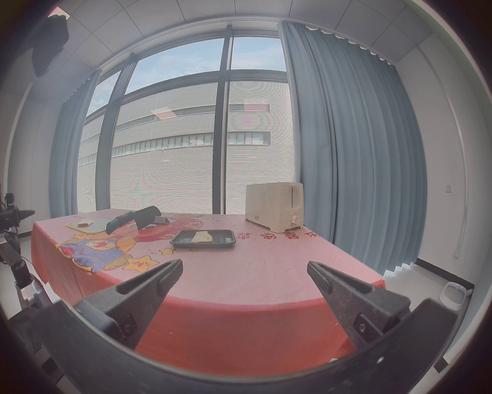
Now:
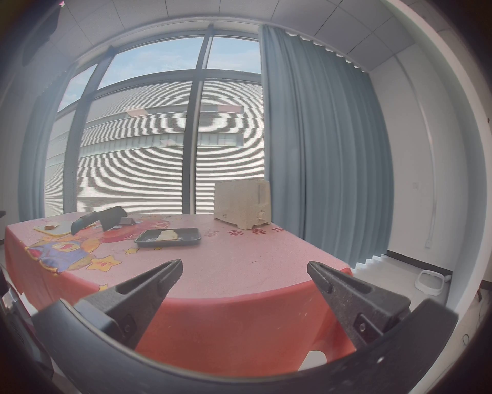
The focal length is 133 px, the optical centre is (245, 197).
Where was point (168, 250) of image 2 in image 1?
[204, 252]
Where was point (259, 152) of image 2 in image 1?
[289, 149]
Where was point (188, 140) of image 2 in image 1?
[217, 139]
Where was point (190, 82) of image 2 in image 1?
[215, 83]
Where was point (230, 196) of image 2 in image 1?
[263, 198]
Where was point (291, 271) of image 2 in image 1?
hidden
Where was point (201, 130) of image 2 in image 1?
[229, 129]
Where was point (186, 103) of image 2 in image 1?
[213, 104]
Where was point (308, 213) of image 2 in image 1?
[339, 215]
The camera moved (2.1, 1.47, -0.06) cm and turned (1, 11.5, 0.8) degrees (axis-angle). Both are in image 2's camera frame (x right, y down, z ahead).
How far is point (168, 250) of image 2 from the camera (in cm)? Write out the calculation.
In image 1: (204, 252)
Lens distortion: too large to triangulate
Depth ≈ 24.8 cm
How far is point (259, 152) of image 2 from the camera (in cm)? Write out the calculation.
In image 1: (289, 149)
Lens distortion: small
With the camera's turn undone = (289, 149) rotated by (-1, -11.5, -0.8) degrees = (260, 153)
Shift in x = 260 − 259 = 1 px, too small to triangulate
Depth ≈ 106.7 cm
